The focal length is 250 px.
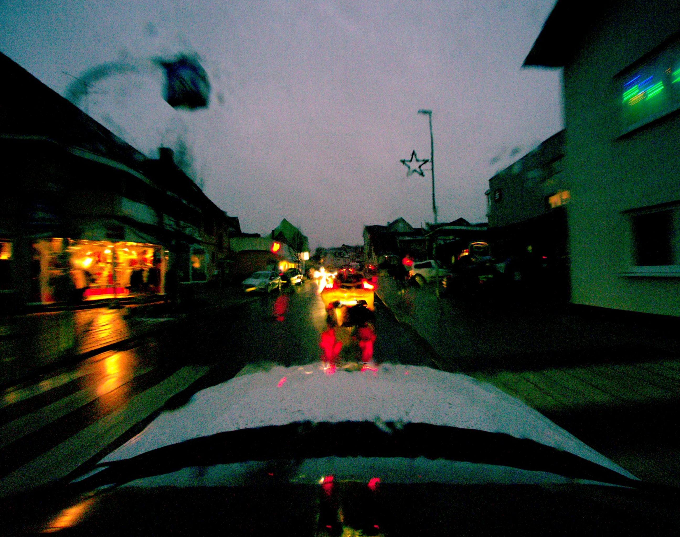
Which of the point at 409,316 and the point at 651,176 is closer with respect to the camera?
the point at 651,176

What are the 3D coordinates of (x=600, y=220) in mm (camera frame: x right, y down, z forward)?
(5553, -986, 5518)

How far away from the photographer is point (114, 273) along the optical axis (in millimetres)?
11297

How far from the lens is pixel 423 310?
27.5 ft

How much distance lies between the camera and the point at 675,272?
4386mm

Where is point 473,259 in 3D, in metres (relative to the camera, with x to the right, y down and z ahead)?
(5.12, -0.30, 10.11)

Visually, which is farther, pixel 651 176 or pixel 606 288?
pixel 606 288

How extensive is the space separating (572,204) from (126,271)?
17.8m

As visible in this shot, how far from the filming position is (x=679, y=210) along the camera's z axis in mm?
4338

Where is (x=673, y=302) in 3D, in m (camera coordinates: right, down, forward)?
(5.67, 0.61, 4.39)

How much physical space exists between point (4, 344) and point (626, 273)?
13.0 metres

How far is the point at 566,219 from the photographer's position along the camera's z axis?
20.4ft

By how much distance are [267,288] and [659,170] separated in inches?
640

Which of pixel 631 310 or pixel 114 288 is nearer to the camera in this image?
pixel 631 310

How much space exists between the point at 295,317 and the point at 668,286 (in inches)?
313

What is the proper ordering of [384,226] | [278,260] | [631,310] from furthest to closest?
[384,226], [278,260], [631,310]

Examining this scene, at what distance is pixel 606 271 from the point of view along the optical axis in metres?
5.44

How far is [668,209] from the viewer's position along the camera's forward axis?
447cm

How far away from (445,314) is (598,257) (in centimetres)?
358

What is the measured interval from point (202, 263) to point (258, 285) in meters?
5.68

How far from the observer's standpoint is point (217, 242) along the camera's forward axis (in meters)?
23.8

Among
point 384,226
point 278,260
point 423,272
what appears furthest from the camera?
point 384,226

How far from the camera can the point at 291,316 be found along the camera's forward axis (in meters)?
7.87
